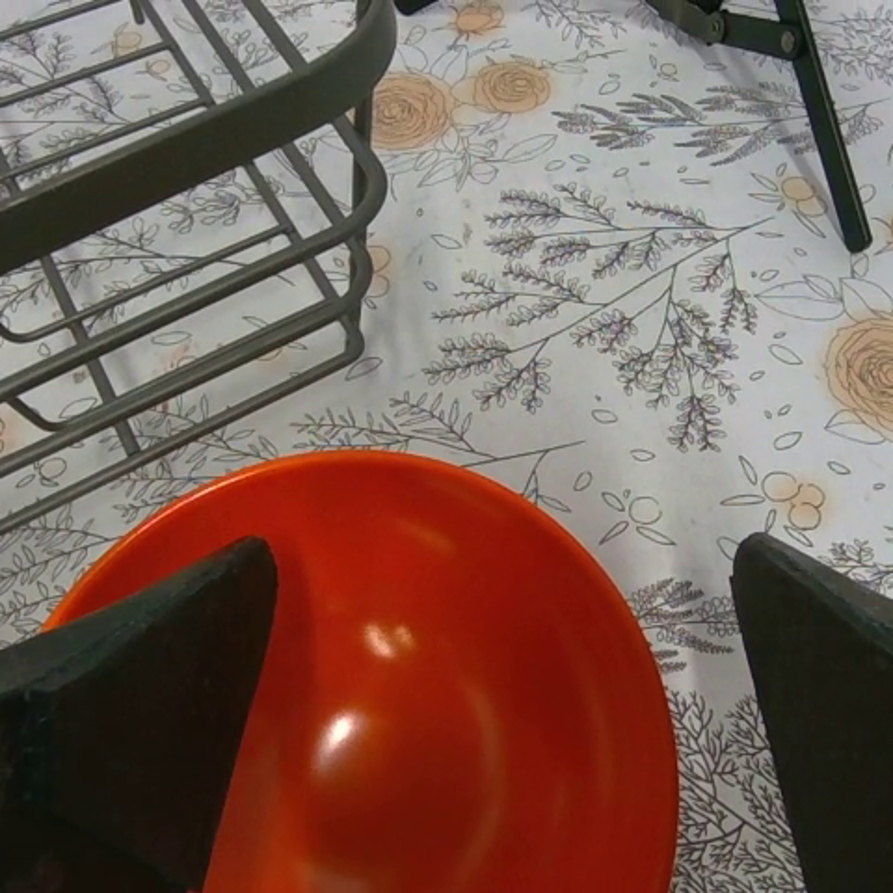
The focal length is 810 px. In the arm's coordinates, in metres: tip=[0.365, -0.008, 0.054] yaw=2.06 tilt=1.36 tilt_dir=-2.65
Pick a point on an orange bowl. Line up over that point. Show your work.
Orange bowl: at (454, 689)
Where the gripper would land: (501, 554)
Error right in the picture ≈ -0.010 m
Error up in the picture ≈ -0.019 m
Picture right, in the arm's axes = (cos(yaw), sin(yaw)) = (cos(2.06), sin(2.06)) = (-0.470, 0.883)
Picture up, in the arm's axes = (-sin(yaw), cos(yaw)) = (-0.883, -0.470)
Move = error right × picture right + error up × picture up = -0.010 × (-0.470, 0.883) + (-0.019) × (-0.883, -0.470) = (0.021, 0.000) m
New position = tip + move = (0.365, -0.008) + (0.021, 0.000) = (0.386, -0.008) m
Length of the move = √(0.021² + 0.000²) = 0.021 m
Lined up already (within 0.02 m)? 0.021 ≥ 0.02, so no
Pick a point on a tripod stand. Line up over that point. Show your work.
Tripod stand: at (819, 129)
Where the gripper would land: (501, 554)
Error right in the picture ≈ 0.095 m
Error up in the picture ≈ 0.145 m
Picture right, in the arm's axes = (cos(yaw), sin(yaw)) = (cos(2.06), sin(2.06)) = (-0.470, 0.883)
Picture up, in the arm's axes = (-sin(yaw), cos(yaw)) = (-0.883, -0.470)
Move = error right × picture right + error up × picture up = 0.095 × (-0.470, 0.883) + 0.145 × (-0.883, -0.470) = (-0.173, 0.016) m
New position = tip + move = (0.365, -0.008) + (-0.173, 0.016) = (0.192, 0.008) m
Length of the move = √((-0.173)² + 0.016²) = 0.174 m
Lined up already (within 0.02 m)? 0.174 ≥ 0.02, so no
